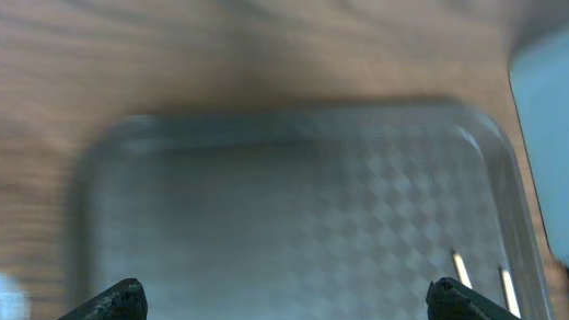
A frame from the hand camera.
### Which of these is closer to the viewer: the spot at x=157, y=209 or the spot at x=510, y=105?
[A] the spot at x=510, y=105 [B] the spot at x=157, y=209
[B]

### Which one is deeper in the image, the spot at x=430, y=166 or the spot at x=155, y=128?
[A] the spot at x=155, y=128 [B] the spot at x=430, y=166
[B]

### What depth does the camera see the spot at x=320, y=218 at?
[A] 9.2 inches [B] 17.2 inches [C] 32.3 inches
[A]

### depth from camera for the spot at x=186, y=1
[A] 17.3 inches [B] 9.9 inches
[B]

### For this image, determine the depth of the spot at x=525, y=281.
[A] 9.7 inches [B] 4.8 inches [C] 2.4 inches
[A]

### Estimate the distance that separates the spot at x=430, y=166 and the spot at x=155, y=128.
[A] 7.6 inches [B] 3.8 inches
[A]

